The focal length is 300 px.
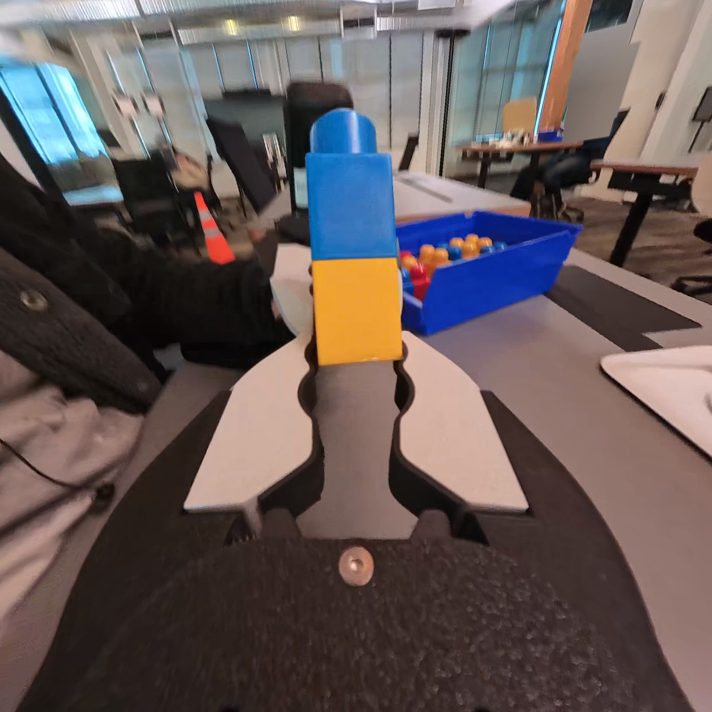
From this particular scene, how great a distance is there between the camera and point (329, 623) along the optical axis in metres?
0.043

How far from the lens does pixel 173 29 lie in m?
4.283

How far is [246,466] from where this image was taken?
70 millimetres

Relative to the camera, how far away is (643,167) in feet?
4.992

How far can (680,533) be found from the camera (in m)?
0.199

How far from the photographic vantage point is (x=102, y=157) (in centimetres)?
431.9

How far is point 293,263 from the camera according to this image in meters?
0.191

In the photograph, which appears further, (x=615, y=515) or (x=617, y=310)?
(x=617, y=310)

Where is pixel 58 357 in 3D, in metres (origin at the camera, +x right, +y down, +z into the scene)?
(-0.252, 0.001, 0.253)

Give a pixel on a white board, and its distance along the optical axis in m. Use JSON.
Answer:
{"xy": [662, 381], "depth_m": 0.309}

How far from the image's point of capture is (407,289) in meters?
0.461

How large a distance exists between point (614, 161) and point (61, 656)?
2.603 metres

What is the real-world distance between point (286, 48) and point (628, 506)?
7.094m

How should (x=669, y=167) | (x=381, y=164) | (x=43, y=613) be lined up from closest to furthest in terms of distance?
(x=381, y=164)
(x=43, y=613)
(x=669, y=167)

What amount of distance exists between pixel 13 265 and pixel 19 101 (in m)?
6.606

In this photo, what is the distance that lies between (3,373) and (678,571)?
48.1cm

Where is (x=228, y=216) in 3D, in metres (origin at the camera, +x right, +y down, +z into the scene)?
(-2.100, -2.308, 4.926)

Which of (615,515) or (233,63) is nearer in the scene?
(615,515)
